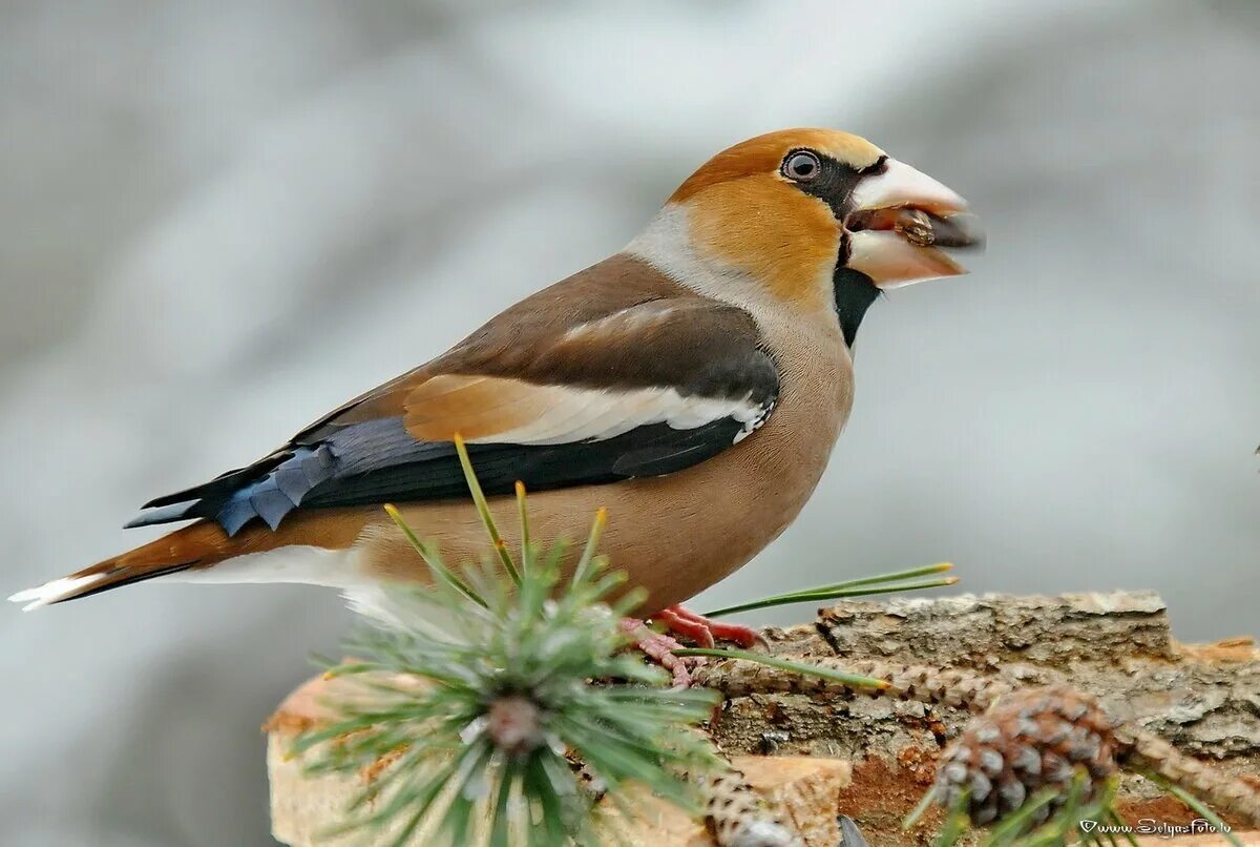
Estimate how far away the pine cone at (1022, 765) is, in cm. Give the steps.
Opposite edges: (931, 788), (1114, 739)
Actual size ≈ 3.1 cm
Apparent size = √((1114 − 931)² + (788 − 739)²) = 189 px
Focal length ≈ 22510 px
Distance = focal length × actual size ÷ apparent size = 22510 × 3.1 ÷ 189 = 369.2 cm
